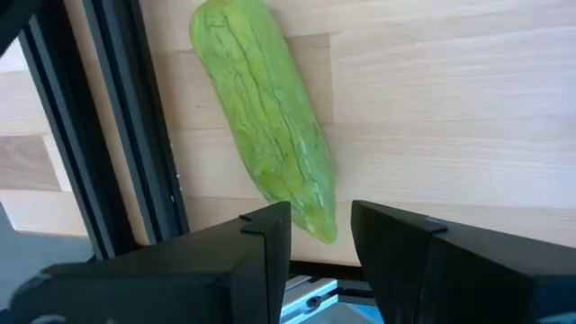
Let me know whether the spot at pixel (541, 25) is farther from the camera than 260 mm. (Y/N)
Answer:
N
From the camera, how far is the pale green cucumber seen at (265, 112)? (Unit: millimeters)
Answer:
138 mm
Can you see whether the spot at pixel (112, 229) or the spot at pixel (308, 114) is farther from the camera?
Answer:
the spot at pixel (112, 229)
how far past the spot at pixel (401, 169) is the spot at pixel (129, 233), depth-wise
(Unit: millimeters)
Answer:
63 mm
